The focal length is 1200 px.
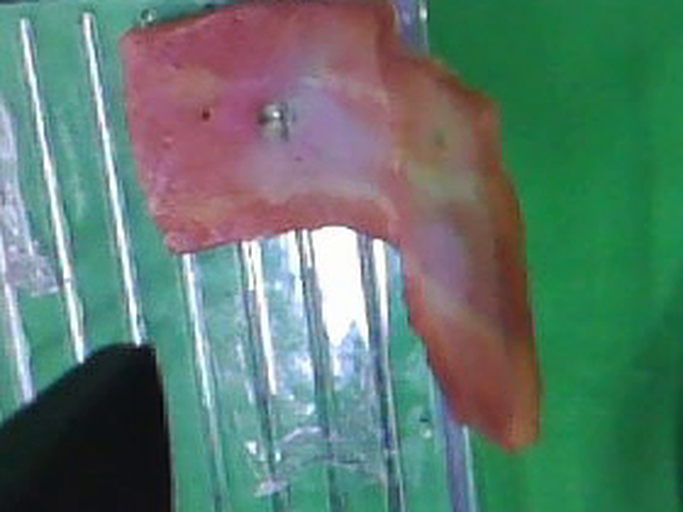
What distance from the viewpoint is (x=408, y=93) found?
0.147m

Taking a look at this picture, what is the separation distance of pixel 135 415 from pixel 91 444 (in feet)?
0.033

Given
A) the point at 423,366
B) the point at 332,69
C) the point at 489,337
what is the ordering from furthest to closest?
the point at 423,366, the point at 332,69, the point at 489,337

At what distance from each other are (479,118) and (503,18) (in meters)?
0.083

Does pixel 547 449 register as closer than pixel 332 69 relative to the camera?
No

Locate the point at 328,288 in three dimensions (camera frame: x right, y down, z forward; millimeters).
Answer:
(-2, 6, 228)

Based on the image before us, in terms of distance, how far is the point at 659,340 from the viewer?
223 mm

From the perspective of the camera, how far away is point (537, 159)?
21.5 centimetres

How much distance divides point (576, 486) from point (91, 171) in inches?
4.28

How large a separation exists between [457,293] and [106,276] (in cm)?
10.6

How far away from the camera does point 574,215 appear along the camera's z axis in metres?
0.218

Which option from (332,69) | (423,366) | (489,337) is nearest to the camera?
(489,337)

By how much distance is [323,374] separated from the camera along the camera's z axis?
0.766 ft

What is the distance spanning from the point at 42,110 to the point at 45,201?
1.7 cm

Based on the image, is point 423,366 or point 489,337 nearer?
point 489,337

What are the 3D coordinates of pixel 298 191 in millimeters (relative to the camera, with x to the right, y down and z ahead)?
(-8, -12, 221)

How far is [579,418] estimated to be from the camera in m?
0.231

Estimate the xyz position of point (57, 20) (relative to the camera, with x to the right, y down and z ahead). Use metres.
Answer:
(-0.050, -0.042, 0.218)

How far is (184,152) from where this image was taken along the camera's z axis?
218 mm

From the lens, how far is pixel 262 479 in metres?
0.242

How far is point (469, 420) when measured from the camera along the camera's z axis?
0.479ft

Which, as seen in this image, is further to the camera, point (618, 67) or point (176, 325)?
point (176, 325)

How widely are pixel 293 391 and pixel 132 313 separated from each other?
0.033 m
